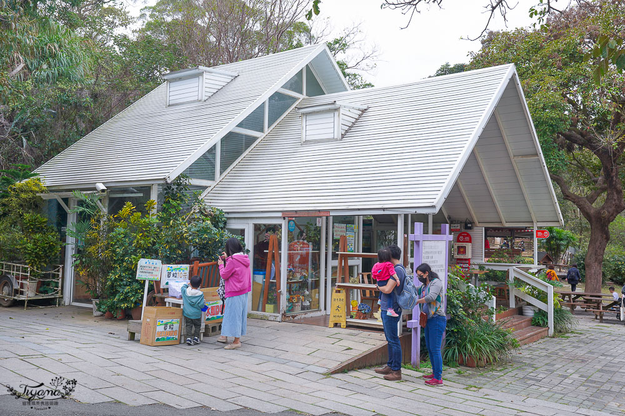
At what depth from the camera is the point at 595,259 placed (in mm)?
20188

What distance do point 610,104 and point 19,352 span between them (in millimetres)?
18595

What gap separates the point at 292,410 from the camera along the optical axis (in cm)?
538

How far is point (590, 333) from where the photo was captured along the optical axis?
44.0 feet

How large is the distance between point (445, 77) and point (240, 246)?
7.41 metres

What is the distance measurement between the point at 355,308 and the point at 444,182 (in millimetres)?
3232

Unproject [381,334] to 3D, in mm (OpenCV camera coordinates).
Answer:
(1205, 2213, 8906)

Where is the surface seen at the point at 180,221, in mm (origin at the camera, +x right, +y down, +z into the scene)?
(-2625, 261, 10141)

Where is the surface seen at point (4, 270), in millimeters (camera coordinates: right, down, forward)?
(-7187, 1459, 11922)

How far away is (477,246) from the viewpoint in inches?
582

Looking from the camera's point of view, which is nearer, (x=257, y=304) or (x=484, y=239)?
(x=257, y=304)

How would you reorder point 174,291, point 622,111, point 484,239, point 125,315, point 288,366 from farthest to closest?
point 622,111
point 484,239
point 125,315
point 174,291
point 288,366

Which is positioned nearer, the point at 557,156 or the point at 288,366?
the point at 288,366

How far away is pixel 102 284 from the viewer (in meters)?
10.7

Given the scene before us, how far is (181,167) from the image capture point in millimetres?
10828

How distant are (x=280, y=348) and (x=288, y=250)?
2.70 metres

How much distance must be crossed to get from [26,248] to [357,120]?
8301mm

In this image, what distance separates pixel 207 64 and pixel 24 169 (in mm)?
13186

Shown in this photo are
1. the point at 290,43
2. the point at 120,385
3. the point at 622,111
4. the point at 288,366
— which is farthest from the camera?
the point at 290,43

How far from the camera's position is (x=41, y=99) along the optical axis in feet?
57.7

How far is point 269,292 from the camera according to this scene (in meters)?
10.6

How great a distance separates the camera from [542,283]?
12422mm

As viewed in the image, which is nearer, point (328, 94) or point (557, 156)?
point (328, 94)
